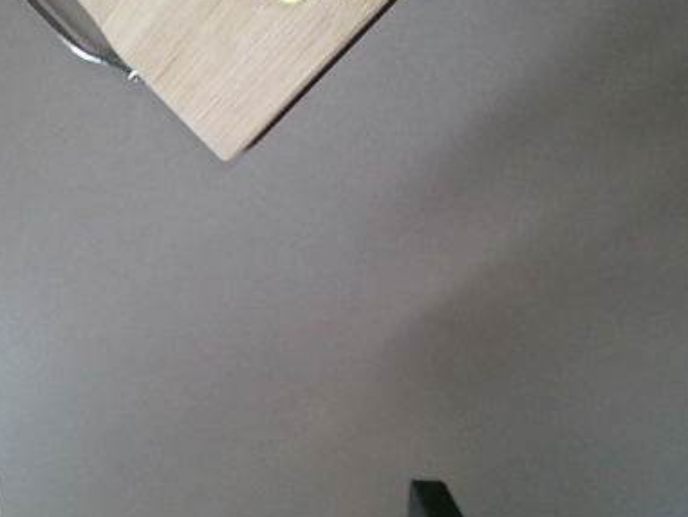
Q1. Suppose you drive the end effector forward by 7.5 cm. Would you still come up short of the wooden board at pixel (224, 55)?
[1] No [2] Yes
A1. 2

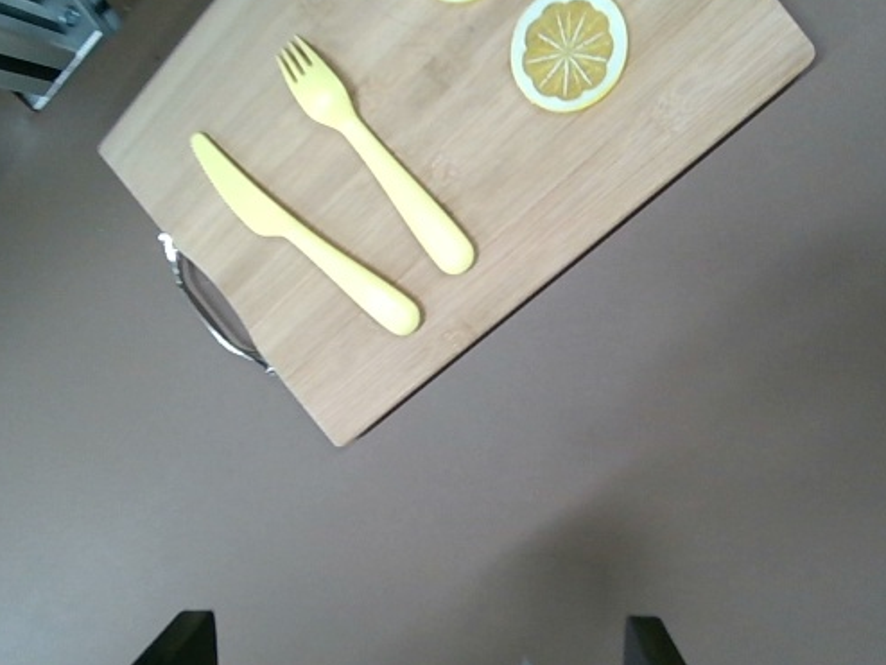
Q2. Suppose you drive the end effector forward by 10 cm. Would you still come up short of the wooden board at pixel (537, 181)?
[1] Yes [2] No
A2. 1

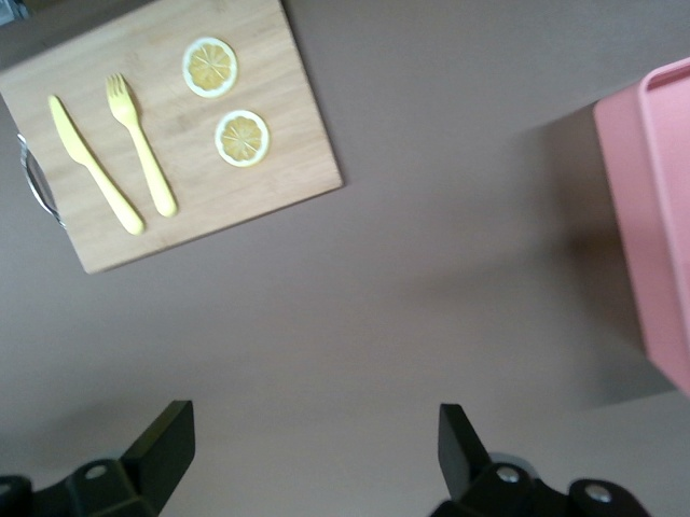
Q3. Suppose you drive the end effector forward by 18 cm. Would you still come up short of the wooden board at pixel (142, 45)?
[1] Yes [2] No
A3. 1

